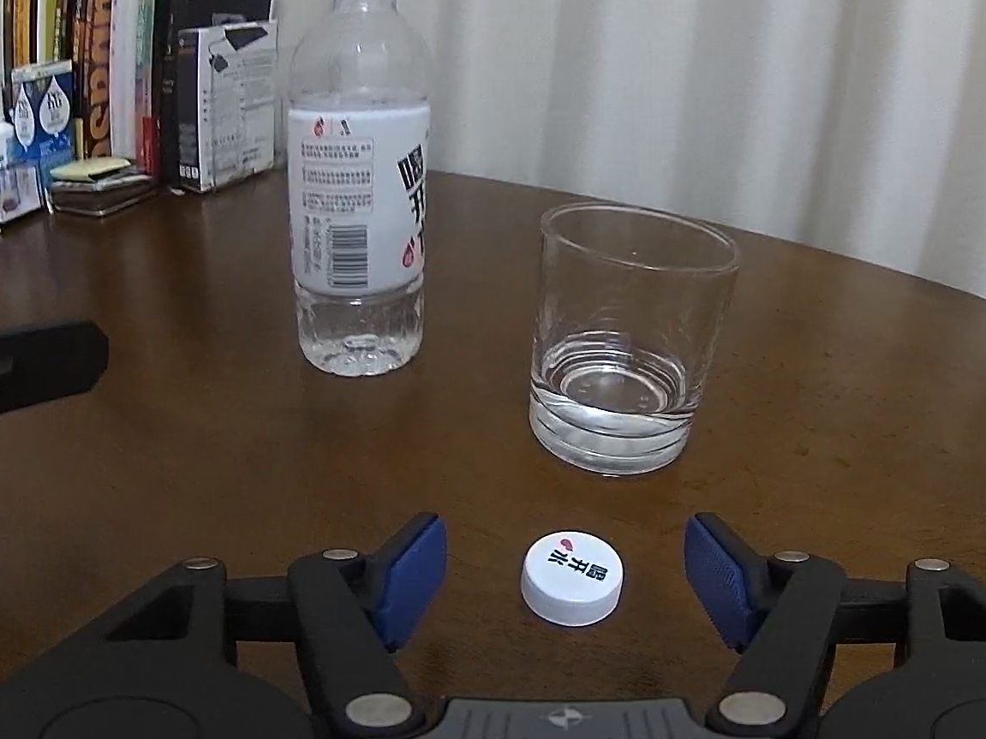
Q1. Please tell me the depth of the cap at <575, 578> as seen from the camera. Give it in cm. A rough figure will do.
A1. 18 cm.

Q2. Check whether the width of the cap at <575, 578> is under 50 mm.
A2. Yes.

